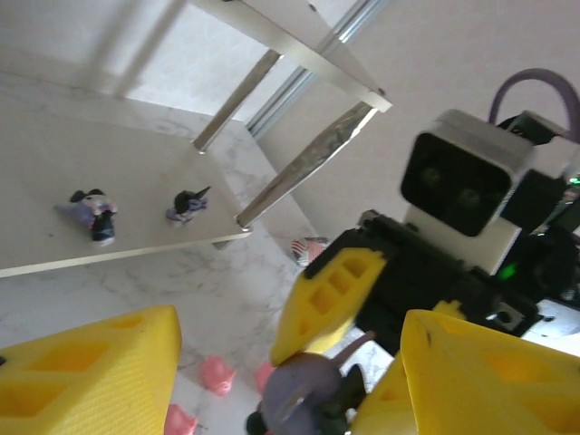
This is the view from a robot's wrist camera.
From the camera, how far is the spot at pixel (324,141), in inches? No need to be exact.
approximately 19 inches
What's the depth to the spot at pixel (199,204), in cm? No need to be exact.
approximately 45 centimeters
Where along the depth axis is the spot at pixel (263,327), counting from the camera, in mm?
approximately 559 millimeters
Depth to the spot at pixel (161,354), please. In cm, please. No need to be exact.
approximately 8 centimeters
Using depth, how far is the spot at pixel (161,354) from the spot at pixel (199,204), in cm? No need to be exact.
approximately 38 centimeters
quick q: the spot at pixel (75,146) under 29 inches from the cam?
yes
